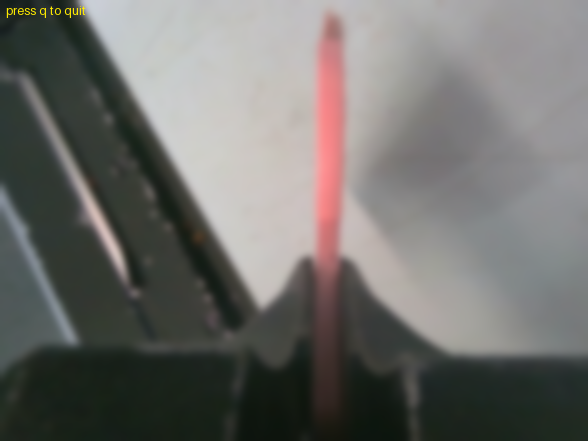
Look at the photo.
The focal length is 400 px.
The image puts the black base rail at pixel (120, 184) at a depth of 354 mm.
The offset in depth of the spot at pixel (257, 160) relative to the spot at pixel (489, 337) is 57 mm.
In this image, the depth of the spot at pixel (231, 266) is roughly 327 mm.
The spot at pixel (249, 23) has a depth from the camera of 334 mm.
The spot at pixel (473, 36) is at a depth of 284 mm.
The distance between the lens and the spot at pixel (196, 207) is 340 mm.
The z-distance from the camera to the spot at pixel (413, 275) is 284 mm.
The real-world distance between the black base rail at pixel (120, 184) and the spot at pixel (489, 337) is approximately 315 mm.
